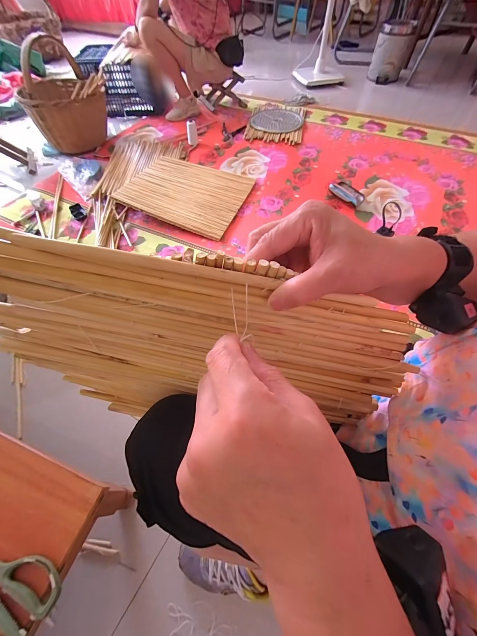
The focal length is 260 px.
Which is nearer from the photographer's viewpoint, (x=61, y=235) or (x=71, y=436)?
(x=71, y=436)

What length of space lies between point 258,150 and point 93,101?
810 mm

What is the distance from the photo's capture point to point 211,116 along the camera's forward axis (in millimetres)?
1586

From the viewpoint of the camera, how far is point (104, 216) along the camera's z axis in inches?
42.27

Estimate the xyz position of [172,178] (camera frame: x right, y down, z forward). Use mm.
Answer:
(-298, -626, 1176)

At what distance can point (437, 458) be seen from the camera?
202mm

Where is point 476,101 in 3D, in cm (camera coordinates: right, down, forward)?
(154.1, -139.7, 168.8)

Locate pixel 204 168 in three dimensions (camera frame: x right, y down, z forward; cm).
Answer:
(-16.0, -71.2, 124.5)

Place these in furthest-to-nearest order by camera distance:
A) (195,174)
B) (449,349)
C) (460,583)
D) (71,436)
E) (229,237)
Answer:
(195,174), (229,237), (71,436), (449,349), (460,583)

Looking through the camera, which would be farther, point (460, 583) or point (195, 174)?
point (195, 174)

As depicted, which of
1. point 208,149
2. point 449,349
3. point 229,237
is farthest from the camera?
point 208,149

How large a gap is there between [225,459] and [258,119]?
1.874 metres

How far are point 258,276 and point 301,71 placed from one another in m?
2.339

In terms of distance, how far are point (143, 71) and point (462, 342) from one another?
77.46 inches

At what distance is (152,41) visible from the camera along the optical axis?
4.162ft

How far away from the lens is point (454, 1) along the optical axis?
156.1cm

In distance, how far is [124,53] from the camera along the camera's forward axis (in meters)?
1.392

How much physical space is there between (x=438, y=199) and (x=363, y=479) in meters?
1.366

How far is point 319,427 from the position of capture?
0.411ft

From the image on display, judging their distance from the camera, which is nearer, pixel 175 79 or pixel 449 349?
pixel 449 349

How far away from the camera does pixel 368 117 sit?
5.079ft

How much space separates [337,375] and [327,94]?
2192 millimetres

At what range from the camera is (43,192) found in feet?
3.933
